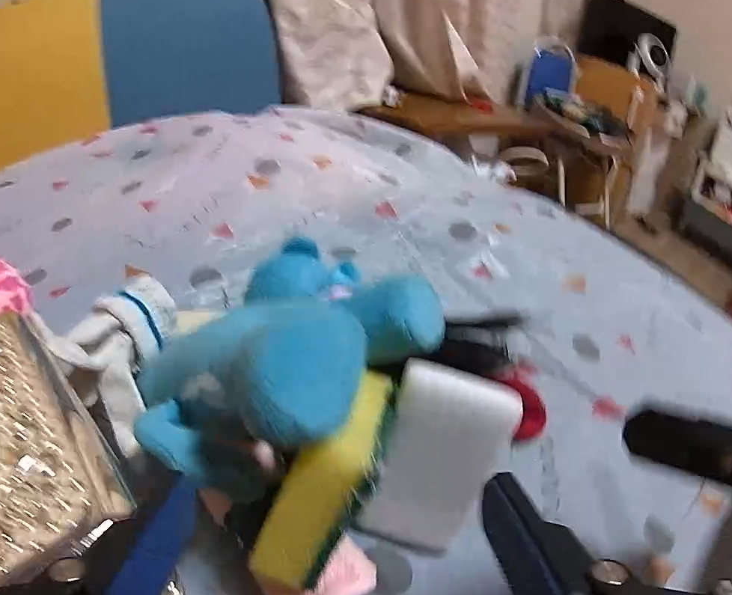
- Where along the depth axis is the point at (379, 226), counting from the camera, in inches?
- Close to 20.1 in.
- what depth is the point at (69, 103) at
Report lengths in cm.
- 67.8 cm.
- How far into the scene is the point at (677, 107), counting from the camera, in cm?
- Somewhere near 162.9 cm.
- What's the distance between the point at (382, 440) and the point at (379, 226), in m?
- Somewhere around 0.344 m.
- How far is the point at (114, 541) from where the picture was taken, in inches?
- I'd say 2.8 in.
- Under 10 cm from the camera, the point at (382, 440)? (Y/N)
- N
